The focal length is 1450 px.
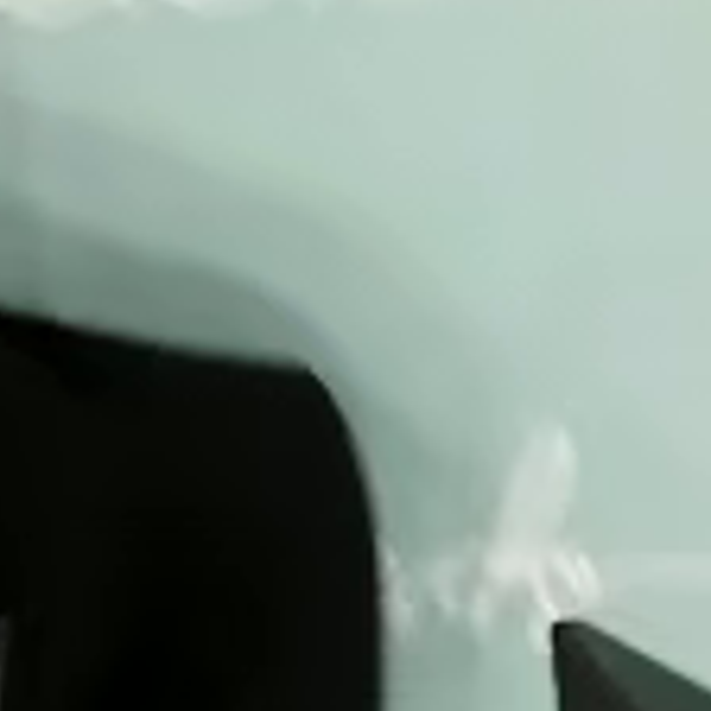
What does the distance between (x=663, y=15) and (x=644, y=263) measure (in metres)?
0.042

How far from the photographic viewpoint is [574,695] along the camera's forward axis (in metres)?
0.186

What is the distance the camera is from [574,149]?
10.00 inches

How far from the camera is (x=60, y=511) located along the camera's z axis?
11.19 inches

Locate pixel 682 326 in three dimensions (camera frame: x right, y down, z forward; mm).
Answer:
(57, -5, 259)

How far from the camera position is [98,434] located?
285 mm

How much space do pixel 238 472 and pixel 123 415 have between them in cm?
2.5

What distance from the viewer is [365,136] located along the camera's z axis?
26.5 centimetres

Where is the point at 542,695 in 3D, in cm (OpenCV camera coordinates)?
(3.8, 6.9, 29.6)

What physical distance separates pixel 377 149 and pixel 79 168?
0.208 feet

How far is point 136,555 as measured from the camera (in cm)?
28.4

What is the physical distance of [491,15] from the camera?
0.250 metres

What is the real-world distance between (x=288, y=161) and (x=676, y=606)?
0.111 meters

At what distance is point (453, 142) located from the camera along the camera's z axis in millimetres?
260

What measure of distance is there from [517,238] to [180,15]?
0.243 feet

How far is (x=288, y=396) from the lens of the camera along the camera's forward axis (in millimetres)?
286

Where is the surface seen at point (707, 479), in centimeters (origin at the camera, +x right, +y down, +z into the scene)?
(6.3, 2.2, 26.7)
